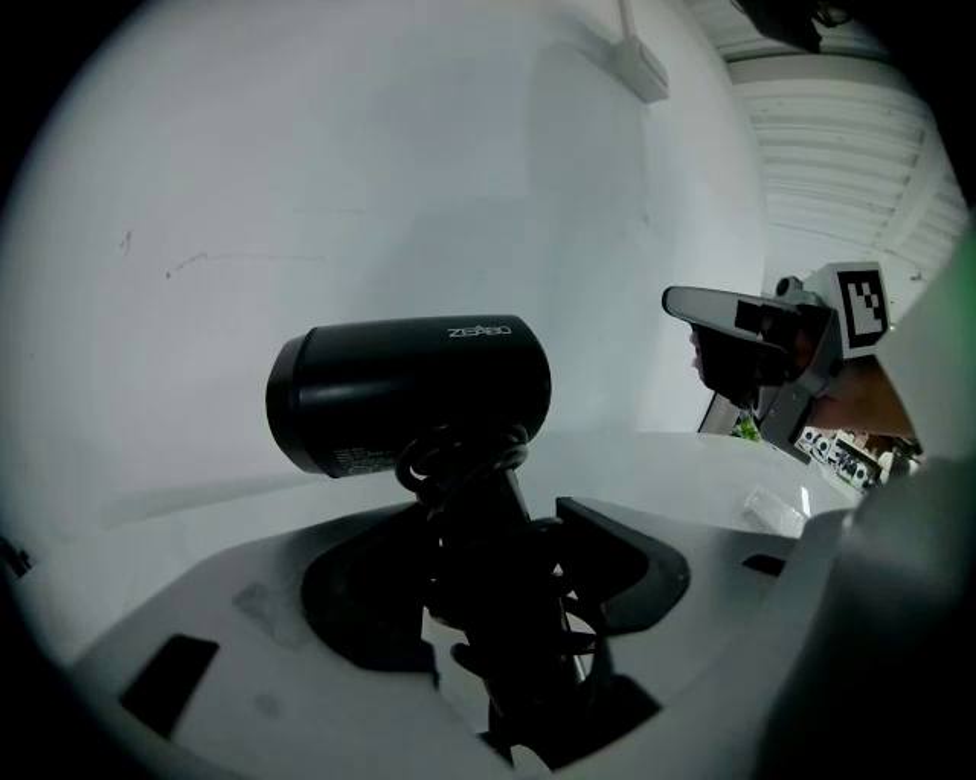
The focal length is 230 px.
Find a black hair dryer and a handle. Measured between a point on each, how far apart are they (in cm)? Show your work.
Black hair dryer: pixel (407, 393), depth ≈ 9.2 cm
Handle: pixel (479, 518), depth ≈ 9.0 cm
Gap across the image ≈ 6.1 cm
Depth gap = 9.2 - 9.0 = 0.2 cm
Total distance = √(gap across the image² + depth gap²) = √(6.1² + 0.2²) = 6.1 cm
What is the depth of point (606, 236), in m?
0.24
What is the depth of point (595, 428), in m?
0.38
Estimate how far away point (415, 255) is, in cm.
16.4
